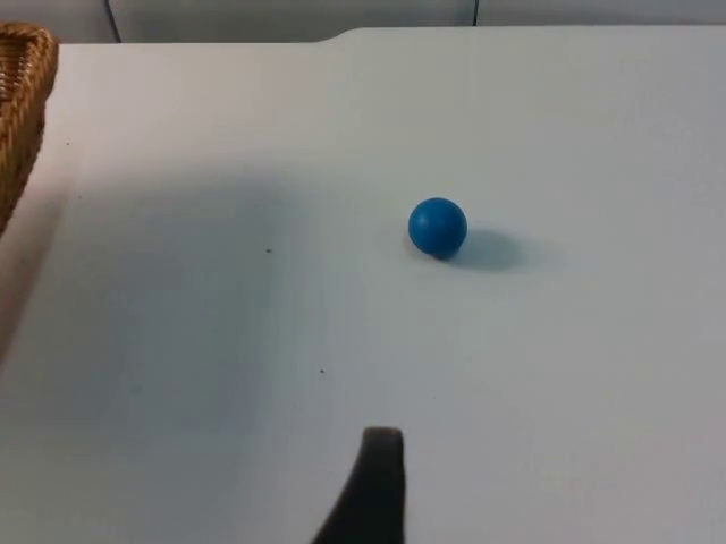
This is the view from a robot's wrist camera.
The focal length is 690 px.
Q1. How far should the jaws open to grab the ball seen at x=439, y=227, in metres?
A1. That'd be about 0.044 m.

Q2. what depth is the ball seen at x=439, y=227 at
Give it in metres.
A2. It's 0.500 m away.

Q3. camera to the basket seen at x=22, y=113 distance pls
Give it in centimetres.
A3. Roughly 44.1 cm from the viewpoint.

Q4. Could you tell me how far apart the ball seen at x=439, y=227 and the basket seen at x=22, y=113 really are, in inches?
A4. 11.2 in

